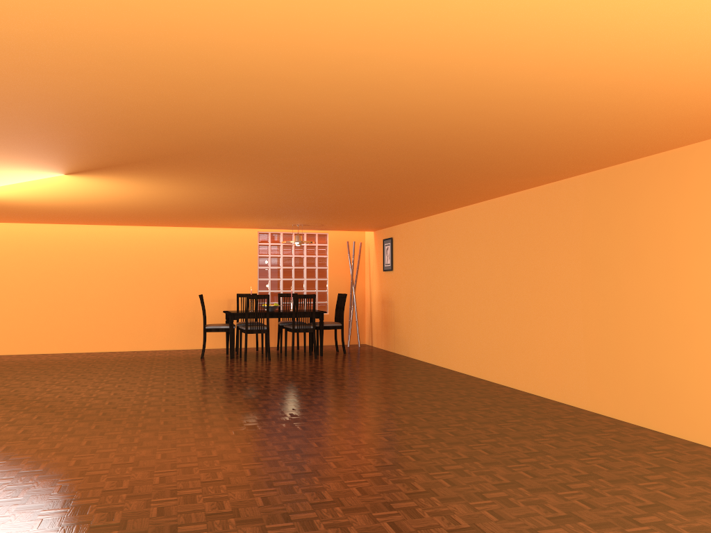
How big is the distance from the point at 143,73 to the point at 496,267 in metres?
4.02

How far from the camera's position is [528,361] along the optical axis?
517 centimetres

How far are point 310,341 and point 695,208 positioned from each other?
5.33m

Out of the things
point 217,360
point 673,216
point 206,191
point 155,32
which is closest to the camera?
point 155,32

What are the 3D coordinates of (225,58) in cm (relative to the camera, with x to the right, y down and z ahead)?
(-47, -74, 220)

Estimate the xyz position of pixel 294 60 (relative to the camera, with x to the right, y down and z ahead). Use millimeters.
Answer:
(-221, -744, 2218)

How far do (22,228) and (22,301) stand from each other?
98 centimetres

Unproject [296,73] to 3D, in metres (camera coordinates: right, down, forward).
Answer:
(-0.23, -0.74, 2.36)

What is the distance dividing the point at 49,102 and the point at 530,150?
259 cm

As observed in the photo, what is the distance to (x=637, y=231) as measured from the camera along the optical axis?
3973 mm

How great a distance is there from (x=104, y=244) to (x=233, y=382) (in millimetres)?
3889

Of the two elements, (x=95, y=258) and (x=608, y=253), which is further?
(x=95, y=258)

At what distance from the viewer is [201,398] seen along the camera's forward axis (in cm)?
497

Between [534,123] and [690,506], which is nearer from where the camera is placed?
[690,506]

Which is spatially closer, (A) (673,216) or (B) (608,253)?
(A) (673,216)

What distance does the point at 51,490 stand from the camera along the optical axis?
2.72 meters

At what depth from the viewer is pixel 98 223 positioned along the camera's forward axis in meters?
7.87

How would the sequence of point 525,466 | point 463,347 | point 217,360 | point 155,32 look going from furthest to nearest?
point 217,360 > point 463,347 > point 525,466 > point 155,32

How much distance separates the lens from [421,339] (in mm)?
7397

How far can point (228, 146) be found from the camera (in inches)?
141

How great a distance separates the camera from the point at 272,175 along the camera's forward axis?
4.54m

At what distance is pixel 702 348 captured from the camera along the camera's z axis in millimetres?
3479

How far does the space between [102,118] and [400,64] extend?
157 cm
